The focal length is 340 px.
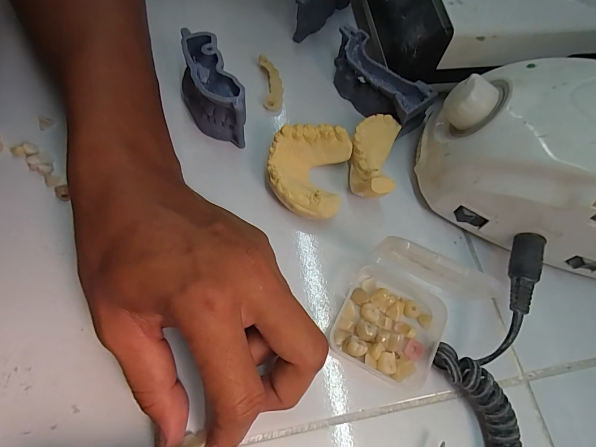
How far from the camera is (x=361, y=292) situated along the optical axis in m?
0.207

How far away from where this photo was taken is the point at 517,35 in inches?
8.53

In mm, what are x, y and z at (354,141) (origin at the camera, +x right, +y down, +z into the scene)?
(38, -56, 231)

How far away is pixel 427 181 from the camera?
218mm

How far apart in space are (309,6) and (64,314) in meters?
0.271

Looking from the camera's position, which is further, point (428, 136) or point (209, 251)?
point (428, 136)

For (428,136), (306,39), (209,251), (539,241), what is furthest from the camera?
(306,39)

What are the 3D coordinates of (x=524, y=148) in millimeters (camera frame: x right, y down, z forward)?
(118, -39, 175)

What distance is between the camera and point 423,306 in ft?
0.675

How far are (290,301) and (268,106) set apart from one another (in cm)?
15.9

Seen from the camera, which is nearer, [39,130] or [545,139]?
[545,139]

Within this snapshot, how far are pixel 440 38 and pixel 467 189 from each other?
3.81 inches

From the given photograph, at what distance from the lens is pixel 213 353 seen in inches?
5.40

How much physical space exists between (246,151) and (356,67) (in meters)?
0.099

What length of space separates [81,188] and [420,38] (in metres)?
0.216

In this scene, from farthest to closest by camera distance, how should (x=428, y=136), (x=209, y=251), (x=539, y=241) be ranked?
(x=428, y=136) > (x=539, y=241) > (x=209, y=251)

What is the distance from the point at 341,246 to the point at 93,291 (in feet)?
0.463

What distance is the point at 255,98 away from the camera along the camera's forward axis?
10.31 inches

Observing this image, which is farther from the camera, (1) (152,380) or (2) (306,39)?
(2) (306,39)

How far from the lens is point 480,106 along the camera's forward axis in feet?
0.627

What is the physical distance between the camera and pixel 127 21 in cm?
21.1

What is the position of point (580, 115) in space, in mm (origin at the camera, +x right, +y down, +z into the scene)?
(143, -55, 171)

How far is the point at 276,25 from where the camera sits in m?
0.291
